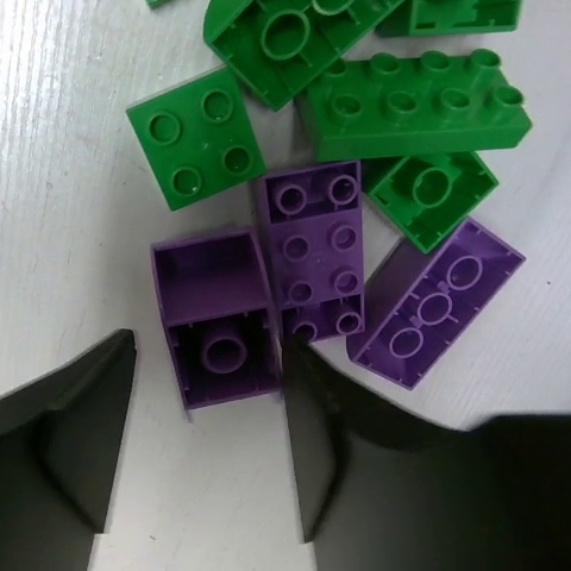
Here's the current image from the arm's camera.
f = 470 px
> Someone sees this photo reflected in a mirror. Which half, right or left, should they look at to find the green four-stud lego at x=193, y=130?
right
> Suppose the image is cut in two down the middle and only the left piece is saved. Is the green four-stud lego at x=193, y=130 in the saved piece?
yes
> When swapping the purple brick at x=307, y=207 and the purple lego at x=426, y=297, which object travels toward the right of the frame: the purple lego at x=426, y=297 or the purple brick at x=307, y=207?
the purple brick
